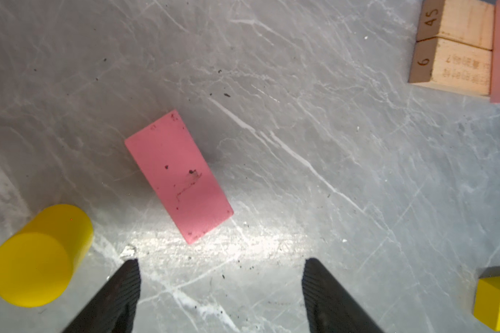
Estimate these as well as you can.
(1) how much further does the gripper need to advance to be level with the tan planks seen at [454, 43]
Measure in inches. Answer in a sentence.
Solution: The fingertips would come level with the tan planks seen at [454, 43] after a forward move of 3.6in.
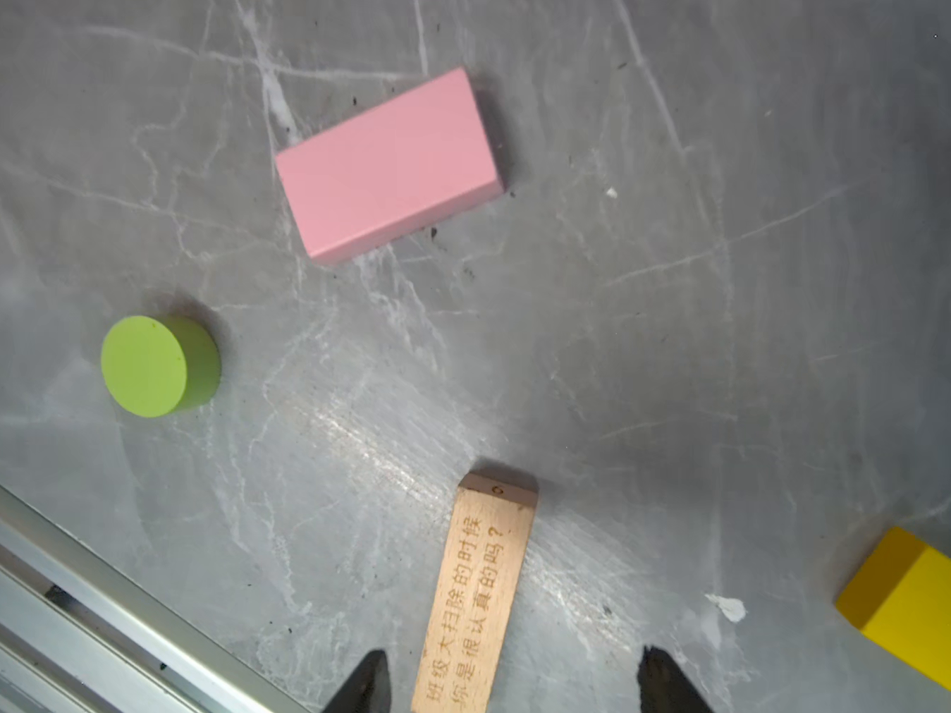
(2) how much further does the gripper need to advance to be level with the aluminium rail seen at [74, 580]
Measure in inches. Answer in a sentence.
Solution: The fingertips would come level with the aluminium rail seen at [74, 580] after a forward move of 3.0in.
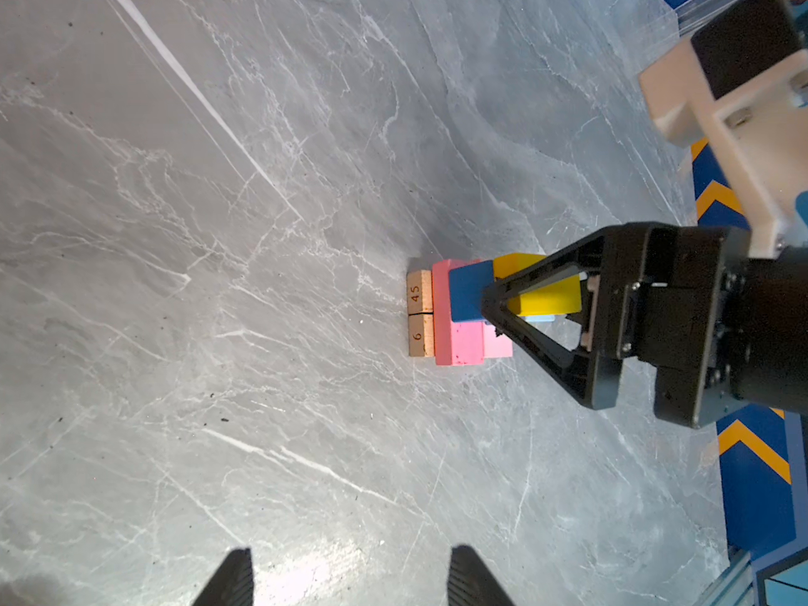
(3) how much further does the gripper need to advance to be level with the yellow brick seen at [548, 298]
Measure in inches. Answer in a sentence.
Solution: The fingertips would come level with the yellow brick seen at [548, 298] after a forward move of 5.4in.
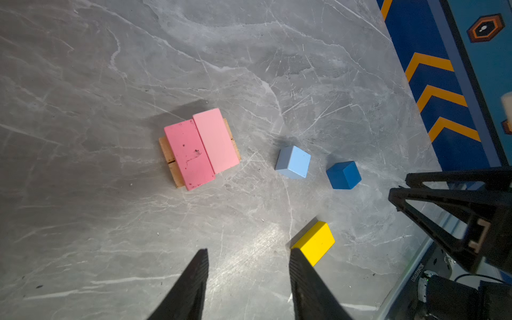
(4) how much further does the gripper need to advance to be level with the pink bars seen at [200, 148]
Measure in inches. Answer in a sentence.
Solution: The fingertips would come level with the pink bars seen at [200, 148] after a forward move of 4.0in.
